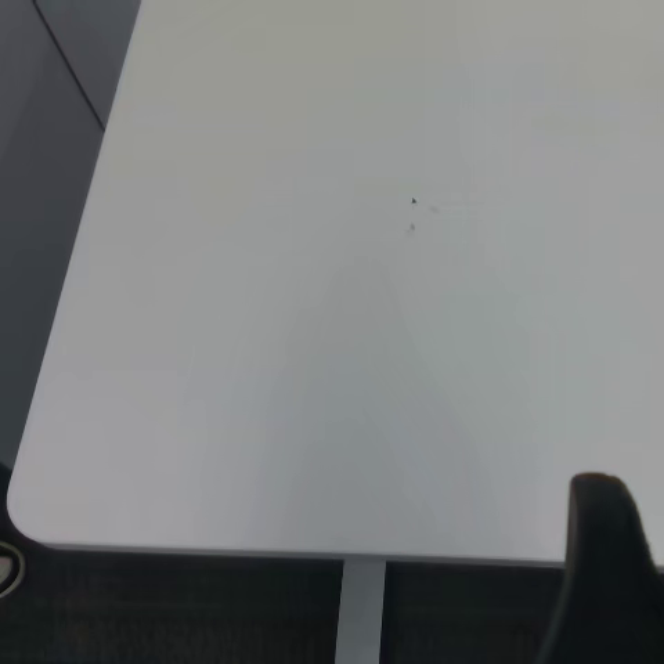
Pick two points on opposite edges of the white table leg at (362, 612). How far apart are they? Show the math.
Real span ≈ 6.5 cm
Opposite edges: (340, 611), (382, 614)
Apparent span = √((382 - 340)² + (614 - 611)²) = 42 px
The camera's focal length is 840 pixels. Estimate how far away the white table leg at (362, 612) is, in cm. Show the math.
Depth = focal length · real span / apparent span = 840 · 6.5 / 42 = 130.0 cm
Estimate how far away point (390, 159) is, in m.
0.605
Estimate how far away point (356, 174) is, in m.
0.599
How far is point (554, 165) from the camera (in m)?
0.601
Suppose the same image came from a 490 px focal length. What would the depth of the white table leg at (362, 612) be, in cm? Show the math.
Depth = focal length · real span / apparent span = 490 · 6.5 / 42 = 75.8 cm
